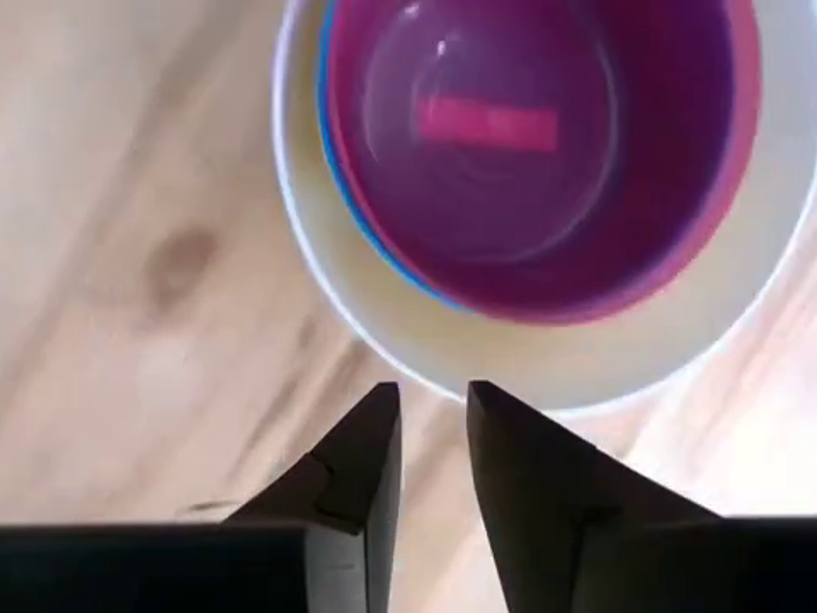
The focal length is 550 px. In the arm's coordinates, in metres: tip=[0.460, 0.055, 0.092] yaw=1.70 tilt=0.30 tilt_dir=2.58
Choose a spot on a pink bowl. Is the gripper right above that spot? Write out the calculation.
Pink bowl: at (542, 120)
Going straight down, the gripper lands at: (400, 366)
Gap right in the image ~ 0.058 m
Gap up in the image ~ 0.071 m
Image right, in the arm's axes = (cos(yaw), sin(yaw)) = (cos(1.70), sin(1.70)) = (-0.129, 0.992)
Image up, in the arm's axes = (-sin(yaw), cos(yaw)) = (-0.992, -0.129)
Move = gap right * image right + gap up * image up = 0.058 * (-0.129, 0.992) + 0.071 * (-0.992, -0.129) = (-0.078, 0.048) m
Goal = tip + move = (0.460, 0.055) + (-0.078, 0.048) = (0.382, 0.103) m
Length of the move = sqrt((-0.078)**2 + 0.048**2) = 0.092 m
Lined up (within 0.02 m)? 0.092 >= 0.02, so no
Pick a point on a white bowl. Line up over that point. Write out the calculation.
White bowl: at (569, 366)
Going straight down, the gripper lands at: (400, 366)
Gap right in the image ~ 0.055 m
Gap up in the image ~ -0.006 m
Image right, in the arm's axes = (cos(yaw), sin(yaw)) = (cos(1.70), sin(1.70)) = (-0.129, 0.992)
Image up, in the arm's axes = (-sin(yaw), cos(yaw)) = (-0.992, -0.129)
Move = gap right * image right + gap up * image up = 0.055 * (-0.129, 0.992) + (-0.006) * (-0.992, -0.129) = (-0.001, 0.055) m
Goal = tip + move = (0.460, 0.055) + (-0.001, 0.055) = (0.459, 0.110) m
Length of the move = sqrt((-0.001)**2 + 0.055**2) = 0.055 m
Lined up before moving (within 0.02 m)? 0.055 >= 0.02, so no
